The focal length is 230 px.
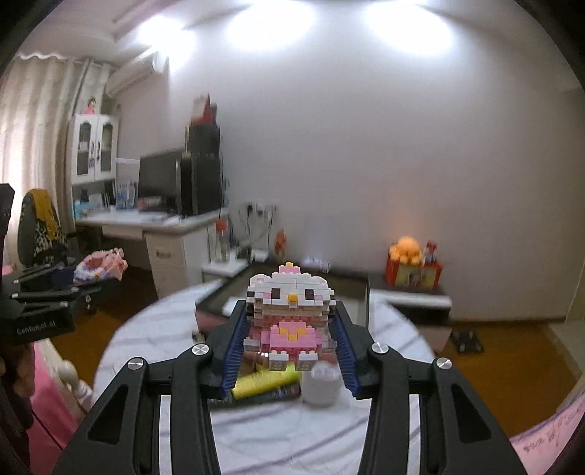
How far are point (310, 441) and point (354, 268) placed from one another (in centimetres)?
134.8

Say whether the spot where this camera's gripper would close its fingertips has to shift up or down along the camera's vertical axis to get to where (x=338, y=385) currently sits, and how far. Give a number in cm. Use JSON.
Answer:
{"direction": "down", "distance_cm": 12.6}

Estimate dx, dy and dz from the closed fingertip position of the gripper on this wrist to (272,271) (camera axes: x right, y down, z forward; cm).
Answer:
(-3.8, 1.4, 41.4)

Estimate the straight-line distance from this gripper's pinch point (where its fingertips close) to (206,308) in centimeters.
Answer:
26.0

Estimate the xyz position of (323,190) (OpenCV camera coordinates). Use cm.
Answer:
(22.1, -37.6, 136.2)

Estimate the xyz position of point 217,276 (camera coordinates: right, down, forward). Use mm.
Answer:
(-416, 154, 1278)

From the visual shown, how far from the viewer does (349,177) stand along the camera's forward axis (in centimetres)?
129.7

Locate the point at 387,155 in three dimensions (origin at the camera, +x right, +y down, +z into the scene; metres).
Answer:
(0.605, -0.582, 1.194)

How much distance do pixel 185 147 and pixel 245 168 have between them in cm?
43.3

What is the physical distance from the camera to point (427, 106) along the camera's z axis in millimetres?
1012

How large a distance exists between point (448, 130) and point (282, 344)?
160.6cm

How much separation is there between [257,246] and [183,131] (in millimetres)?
1106

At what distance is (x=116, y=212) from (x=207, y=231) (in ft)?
3.687

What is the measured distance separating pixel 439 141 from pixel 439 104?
0.874ft

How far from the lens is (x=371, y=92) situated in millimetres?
1085

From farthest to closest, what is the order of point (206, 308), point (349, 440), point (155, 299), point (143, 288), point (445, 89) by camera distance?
1. point (143, 288)
2. point (155, 299)
3. point (445, 89)
4. point (206, 308)
5. point (349, 440)

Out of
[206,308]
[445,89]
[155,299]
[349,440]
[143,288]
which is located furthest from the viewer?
[143,288]

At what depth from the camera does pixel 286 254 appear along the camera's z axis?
155.2 centimetres

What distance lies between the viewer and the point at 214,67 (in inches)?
49.04

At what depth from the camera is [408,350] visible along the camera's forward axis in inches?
12.53

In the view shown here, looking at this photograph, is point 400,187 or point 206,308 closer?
point 206,308

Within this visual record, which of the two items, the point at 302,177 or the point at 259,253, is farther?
the point at 259,253

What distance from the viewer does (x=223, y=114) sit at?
1357mm

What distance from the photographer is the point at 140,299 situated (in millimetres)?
1650

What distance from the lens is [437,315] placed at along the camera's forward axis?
1046 millimetres

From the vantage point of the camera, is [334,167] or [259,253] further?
[259,253]

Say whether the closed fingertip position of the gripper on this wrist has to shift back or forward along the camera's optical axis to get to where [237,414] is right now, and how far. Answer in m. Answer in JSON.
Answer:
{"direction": "forward", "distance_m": 0.084}
